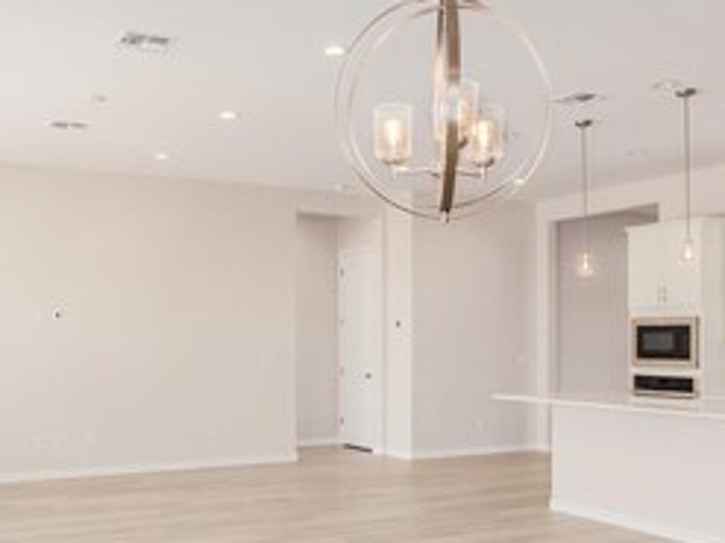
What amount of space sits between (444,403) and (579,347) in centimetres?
186

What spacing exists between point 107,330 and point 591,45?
5405 mm

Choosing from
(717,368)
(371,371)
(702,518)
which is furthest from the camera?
(371,371)

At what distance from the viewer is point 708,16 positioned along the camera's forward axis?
4.68 meters

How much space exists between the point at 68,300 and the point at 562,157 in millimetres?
4752

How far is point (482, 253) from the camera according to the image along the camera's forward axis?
10.5 metres

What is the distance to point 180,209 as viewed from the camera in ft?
29.6

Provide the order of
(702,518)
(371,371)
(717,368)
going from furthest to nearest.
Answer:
(371,371) → (717,368) → (702,518)

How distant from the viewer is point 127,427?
8.62 m

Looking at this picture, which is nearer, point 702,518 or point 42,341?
point 702,518

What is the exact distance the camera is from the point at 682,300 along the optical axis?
27.4 ft

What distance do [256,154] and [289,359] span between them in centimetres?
259

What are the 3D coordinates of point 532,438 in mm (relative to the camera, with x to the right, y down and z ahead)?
(1979, 1990, 10729)

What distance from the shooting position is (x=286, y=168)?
8.59 m

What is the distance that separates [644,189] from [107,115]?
5.53 metres

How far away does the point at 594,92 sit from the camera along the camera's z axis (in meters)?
6.08

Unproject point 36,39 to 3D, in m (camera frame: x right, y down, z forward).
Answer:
(-1.77, -1.25, 4.83)

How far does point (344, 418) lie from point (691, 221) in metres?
4.77

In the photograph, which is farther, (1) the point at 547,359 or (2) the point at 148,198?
(1) the point at 547,359

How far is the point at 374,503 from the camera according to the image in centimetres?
715

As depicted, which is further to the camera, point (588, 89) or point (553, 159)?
point (553, 159)

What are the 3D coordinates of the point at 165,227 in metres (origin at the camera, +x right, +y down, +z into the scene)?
(-1.98, -0.43, 8.94)

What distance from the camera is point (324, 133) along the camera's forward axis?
7111 mm
